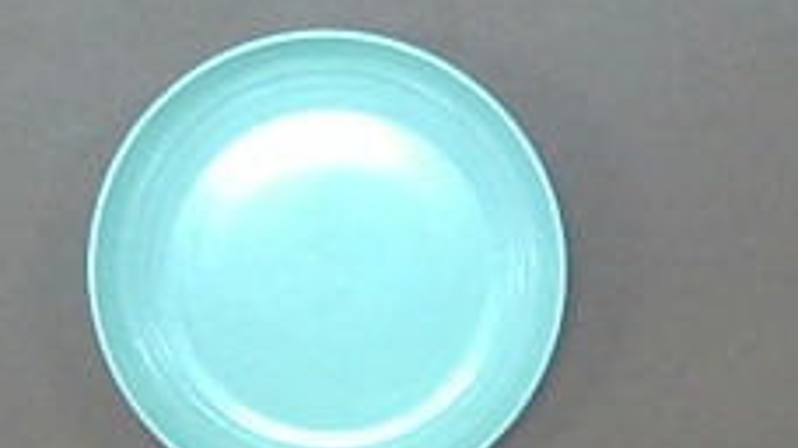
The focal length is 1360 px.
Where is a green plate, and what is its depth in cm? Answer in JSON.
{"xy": [330, 246], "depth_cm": 57.8}
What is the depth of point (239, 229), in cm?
57.7
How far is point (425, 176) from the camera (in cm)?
57.3
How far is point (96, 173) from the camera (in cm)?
57.7
